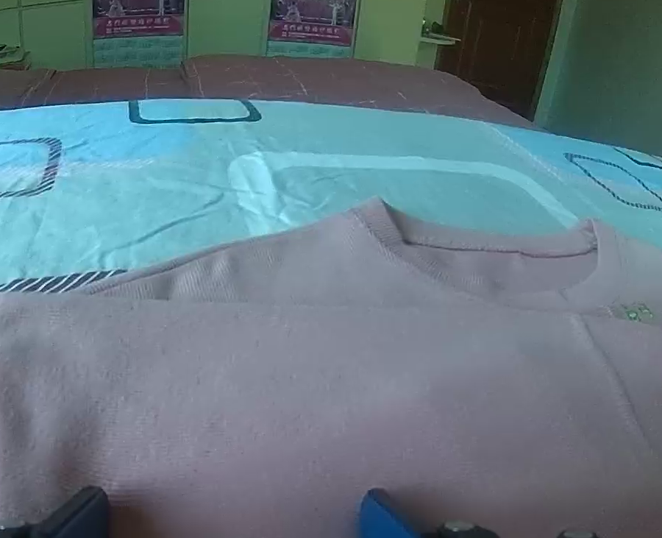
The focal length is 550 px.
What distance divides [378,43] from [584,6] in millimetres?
1604

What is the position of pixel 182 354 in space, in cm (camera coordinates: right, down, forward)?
(-5.3, 3.0, 18.7)

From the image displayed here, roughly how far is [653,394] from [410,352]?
124 mm

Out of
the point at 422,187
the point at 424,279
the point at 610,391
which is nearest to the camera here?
the point at 610,391

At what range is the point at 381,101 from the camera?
1.43m

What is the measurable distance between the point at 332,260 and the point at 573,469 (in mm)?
143

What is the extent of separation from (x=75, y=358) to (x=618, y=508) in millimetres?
199

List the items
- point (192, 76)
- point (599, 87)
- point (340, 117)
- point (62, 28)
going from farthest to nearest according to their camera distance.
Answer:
point (599, 87) → point (62, 28) → point (192, 76) → point (340, 117)

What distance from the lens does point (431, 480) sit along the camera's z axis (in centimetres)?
15.7

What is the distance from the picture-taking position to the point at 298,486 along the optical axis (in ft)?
0.48

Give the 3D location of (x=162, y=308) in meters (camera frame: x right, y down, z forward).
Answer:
(-0.066, 0.015, 0.207)

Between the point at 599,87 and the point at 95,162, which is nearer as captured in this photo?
the point at 95,162

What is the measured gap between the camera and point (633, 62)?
2637 millimetres

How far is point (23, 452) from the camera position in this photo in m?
0.14

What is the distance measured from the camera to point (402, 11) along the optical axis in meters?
2.37

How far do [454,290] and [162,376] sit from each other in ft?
0.48

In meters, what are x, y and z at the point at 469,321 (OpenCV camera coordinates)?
(0.061, 0.021, 0.235)

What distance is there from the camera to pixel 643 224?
0.43m

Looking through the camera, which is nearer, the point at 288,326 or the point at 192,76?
the point at 288,326

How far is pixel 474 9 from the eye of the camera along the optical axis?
2.87 m

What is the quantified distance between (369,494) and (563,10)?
368.0cm

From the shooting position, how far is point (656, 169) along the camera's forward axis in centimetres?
61.0
